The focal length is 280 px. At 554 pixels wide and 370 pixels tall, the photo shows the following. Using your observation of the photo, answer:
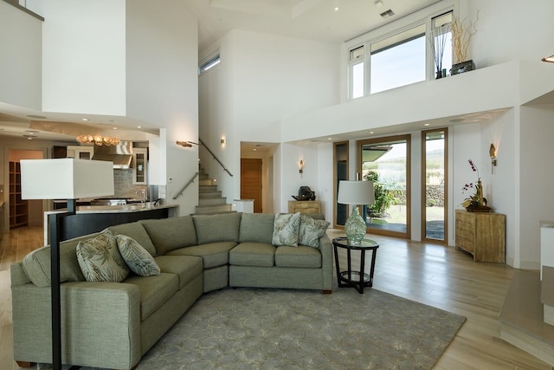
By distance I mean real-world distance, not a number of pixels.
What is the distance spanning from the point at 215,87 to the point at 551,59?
27.0ft

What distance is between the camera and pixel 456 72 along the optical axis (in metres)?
5.41

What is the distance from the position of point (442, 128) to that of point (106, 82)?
707 centimetres

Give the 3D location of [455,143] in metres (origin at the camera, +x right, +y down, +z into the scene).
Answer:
(3.99, -0.93, 6.32)

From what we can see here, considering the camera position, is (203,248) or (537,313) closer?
(537,313)

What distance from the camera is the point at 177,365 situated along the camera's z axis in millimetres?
2211

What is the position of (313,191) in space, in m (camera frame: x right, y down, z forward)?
(1.16, 0.19, 8.91)

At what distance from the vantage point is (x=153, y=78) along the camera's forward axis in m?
6.11

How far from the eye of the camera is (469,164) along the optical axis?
6.07 m

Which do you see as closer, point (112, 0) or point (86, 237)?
point (86, 237)

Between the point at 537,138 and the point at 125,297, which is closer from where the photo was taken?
the point at 125,297

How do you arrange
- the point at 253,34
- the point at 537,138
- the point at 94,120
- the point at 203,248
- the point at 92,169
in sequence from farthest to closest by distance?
1. the point at 253,34
2. the point at 94,120
3. the point at 537,138
4. the point at 203,248
5. the point at 92,169

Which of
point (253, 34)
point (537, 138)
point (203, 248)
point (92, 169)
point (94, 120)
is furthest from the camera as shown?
point (253, 34)

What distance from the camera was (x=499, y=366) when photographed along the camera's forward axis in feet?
7.26

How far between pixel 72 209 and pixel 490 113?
20.8ft

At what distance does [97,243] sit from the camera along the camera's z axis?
2.55 m

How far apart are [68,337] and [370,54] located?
890 centimetres

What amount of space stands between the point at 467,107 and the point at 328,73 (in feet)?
15.7

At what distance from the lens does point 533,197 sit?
4566mm

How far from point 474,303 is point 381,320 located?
51.4 inches

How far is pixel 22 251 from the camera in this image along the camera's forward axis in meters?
5.89

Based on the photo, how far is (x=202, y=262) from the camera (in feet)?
11.6

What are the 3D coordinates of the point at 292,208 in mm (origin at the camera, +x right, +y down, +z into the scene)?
(445, 686, 8305)
